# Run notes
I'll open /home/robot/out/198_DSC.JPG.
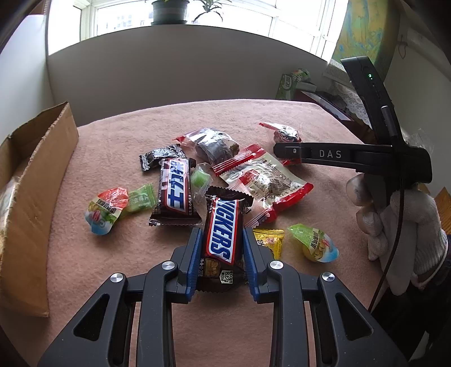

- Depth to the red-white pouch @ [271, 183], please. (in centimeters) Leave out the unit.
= 16.1
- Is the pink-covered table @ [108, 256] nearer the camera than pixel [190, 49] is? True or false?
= True.
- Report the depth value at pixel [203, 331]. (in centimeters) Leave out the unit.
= 8.4
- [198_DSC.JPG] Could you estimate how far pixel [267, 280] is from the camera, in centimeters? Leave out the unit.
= 7.2
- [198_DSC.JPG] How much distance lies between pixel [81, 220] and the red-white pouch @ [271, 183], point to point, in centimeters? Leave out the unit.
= 18.6
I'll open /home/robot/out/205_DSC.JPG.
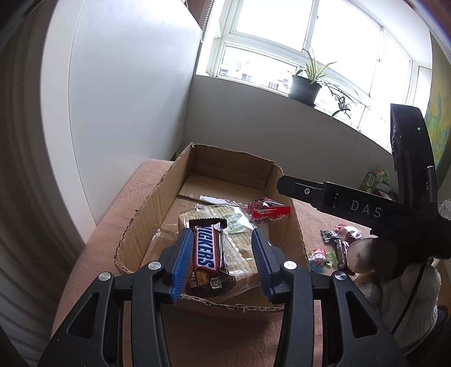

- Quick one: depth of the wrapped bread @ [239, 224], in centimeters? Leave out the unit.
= 19.8
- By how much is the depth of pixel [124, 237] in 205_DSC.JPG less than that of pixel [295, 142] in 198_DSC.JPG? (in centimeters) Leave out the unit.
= 7.7
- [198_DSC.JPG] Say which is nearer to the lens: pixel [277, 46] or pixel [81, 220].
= pixel [81, 220]
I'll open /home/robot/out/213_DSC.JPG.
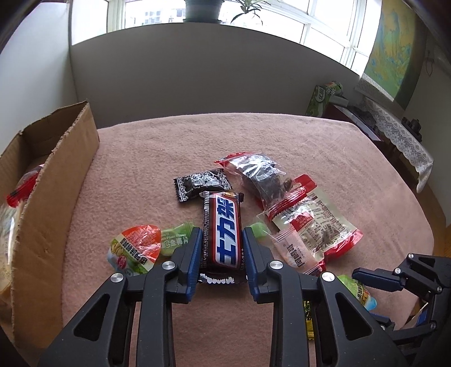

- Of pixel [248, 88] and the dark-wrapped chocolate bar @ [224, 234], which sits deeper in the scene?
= pixel [248, 88]
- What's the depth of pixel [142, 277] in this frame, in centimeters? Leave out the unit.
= 7.2
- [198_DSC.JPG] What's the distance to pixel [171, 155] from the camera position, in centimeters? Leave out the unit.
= 17.8
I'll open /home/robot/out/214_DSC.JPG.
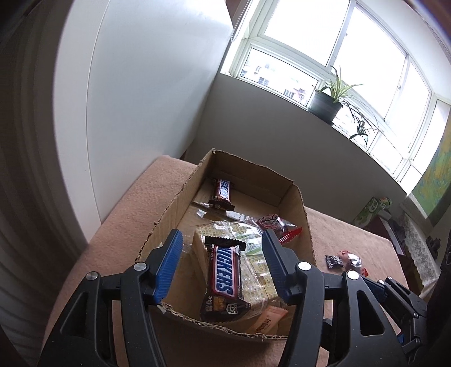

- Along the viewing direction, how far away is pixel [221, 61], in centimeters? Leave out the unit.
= 54.7
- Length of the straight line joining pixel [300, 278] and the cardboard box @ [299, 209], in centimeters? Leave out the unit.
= 19.9
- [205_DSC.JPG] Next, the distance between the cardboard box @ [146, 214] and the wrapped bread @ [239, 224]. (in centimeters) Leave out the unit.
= 10.5
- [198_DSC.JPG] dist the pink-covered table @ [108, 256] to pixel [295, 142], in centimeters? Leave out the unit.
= 23.2
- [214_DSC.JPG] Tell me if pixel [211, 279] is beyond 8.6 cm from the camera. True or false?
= True.
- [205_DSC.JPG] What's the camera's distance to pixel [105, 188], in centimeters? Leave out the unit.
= 21.1
